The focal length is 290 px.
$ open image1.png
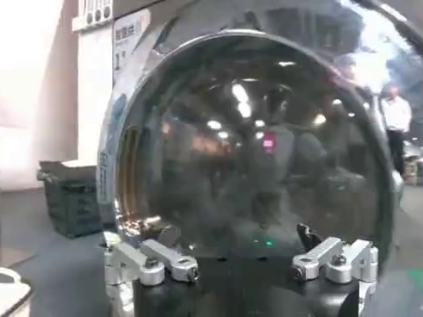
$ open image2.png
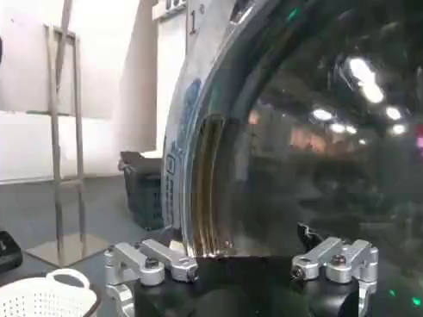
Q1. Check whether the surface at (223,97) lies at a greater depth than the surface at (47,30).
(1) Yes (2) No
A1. (2)

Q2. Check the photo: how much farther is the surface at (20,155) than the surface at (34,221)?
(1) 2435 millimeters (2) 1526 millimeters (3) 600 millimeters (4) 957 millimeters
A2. (4)

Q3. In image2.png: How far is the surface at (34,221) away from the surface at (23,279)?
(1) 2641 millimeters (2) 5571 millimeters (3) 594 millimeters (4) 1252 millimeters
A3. (4)

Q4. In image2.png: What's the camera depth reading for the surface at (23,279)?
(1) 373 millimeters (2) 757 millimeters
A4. (2)

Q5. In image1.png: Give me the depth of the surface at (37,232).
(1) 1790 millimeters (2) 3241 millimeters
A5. (1)

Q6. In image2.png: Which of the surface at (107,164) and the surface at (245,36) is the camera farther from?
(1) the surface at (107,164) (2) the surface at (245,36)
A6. (1)

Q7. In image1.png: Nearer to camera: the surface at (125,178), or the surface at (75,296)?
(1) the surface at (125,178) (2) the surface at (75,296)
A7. (1)

